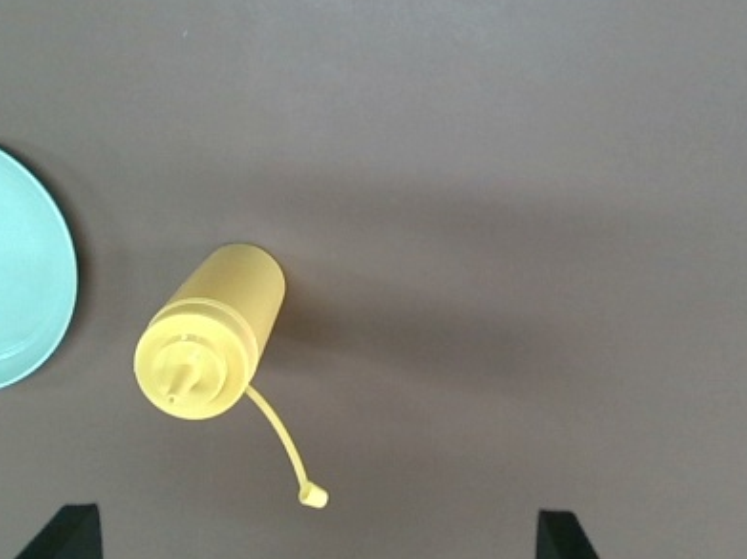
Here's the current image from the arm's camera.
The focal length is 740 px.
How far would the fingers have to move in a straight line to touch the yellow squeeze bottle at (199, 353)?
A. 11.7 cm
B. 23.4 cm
B
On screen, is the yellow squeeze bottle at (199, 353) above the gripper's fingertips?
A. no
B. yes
B
